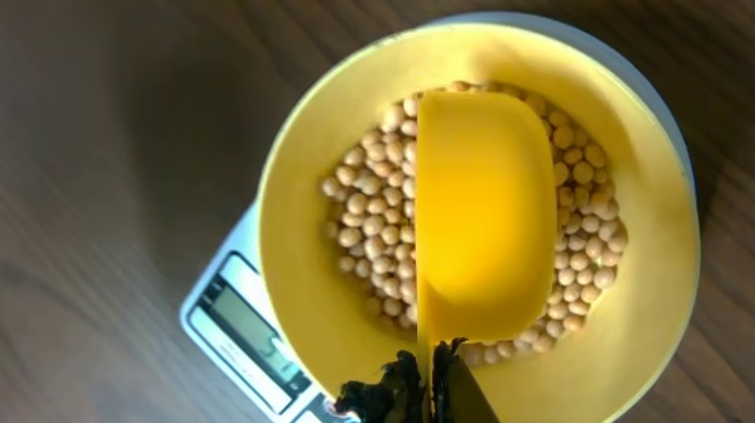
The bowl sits 15.1 cm from the camera.
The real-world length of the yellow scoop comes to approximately 5.7 cm.
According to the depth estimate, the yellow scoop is 10.1 cm from the camera.
